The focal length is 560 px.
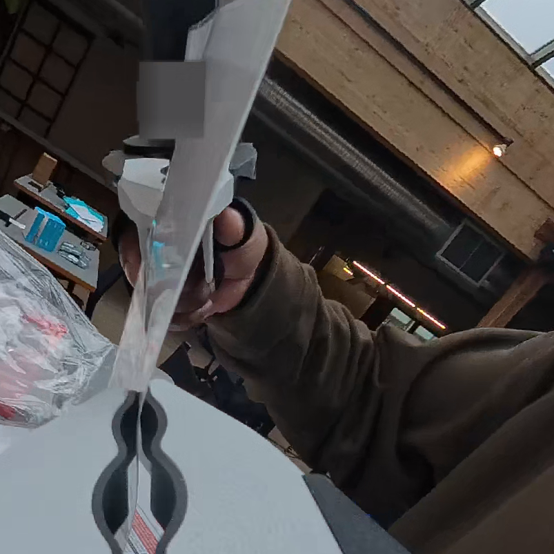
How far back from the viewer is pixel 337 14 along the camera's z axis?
19.791ft

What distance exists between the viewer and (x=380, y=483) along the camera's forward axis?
0.564 metres

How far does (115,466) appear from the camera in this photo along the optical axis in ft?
0.295

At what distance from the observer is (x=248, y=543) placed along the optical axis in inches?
3.00

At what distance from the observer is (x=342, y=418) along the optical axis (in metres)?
0.566
